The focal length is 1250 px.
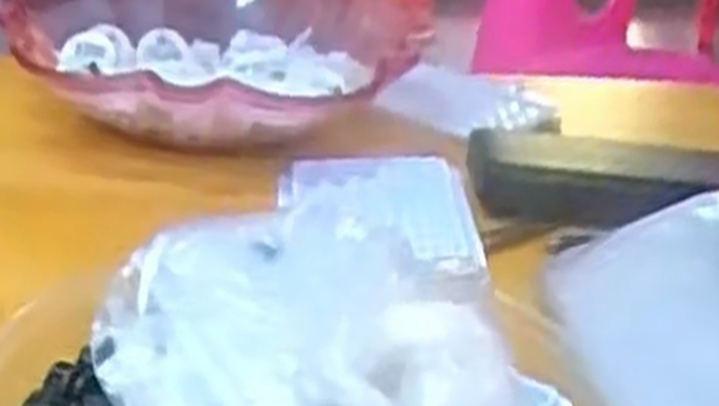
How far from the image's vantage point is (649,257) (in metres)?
0.572

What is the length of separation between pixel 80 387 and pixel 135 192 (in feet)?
0.729

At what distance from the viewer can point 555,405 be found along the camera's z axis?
485 mm

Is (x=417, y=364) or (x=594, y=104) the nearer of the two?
(x=417, y=364)

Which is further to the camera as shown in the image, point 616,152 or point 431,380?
point 616,152

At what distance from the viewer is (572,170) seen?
69.4 centimetres

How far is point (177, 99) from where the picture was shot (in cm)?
65.0

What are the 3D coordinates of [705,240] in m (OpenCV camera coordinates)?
(0.151, 0.017, 0.566)

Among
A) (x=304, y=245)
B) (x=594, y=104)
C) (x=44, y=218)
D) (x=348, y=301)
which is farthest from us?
(x=594, y=104)

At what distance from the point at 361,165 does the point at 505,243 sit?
0.091m

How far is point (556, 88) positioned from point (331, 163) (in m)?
0.240

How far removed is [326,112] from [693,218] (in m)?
0.205

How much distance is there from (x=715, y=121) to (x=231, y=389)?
1.763 feet

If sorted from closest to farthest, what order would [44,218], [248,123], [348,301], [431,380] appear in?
1. [431,380]
2. [348,301]
3. [44,218]
4. [248,123]

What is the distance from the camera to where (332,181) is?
0.678m

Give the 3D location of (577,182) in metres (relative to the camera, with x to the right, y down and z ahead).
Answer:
(0.116, -0.011, 0.687)

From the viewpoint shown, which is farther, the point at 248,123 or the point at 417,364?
the point at 248,123

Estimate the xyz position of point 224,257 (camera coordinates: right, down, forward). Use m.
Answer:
(-0.048, 0.020, 0.443)

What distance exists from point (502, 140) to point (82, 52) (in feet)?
0.808

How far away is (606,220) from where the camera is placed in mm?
638

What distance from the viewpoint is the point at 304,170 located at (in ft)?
2.242

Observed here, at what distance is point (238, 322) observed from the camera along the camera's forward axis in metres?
0.428

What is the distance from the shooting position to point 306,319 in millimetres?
417
